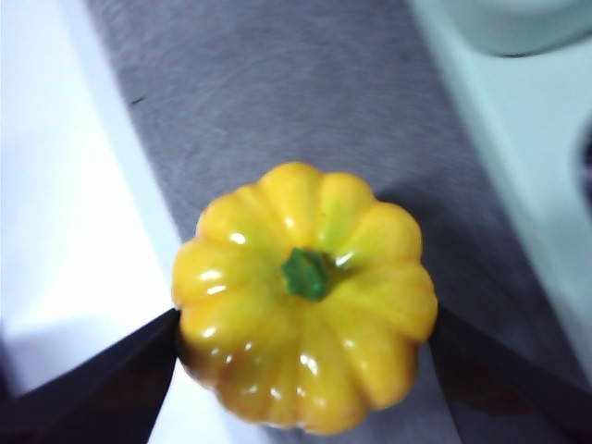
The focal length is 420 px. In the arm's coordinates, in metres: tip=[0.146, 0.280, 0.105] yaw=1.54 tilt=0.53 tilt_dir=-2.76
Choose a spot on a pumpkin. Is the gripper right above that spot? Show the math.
Pumpkin: at (305, 294)
Going straight down, the gripper lands at: (306, 320)
Error right in the picture ≈ 0.006 m
Error up in the picture ≈ 0.009 m
Picture right, in the arm's axes = (cos(yaw), sin(yaw)) = (cos(1.54), sin(1.54)) = (0.031, 1.000)
Picture up, in the arm's axes = (-sin(yaw), cos(yaw)) = (-1.000, 0.031)
Move = error right · picture right + error up · picture up = 0.006 · (0.031, 1.000) + 0.009 · (-1.000, 0.031) = (-0.009, 0.006) m
Target = tip + move = (0.146, 0.280) + (-0.009, 0.006) = (0.137, 0.286) m
Length of the move = √((-0.009)² + 0.006²) = 0.011 m
Lined up (within 0.02 m)? 0.011 < 0.02, so yes
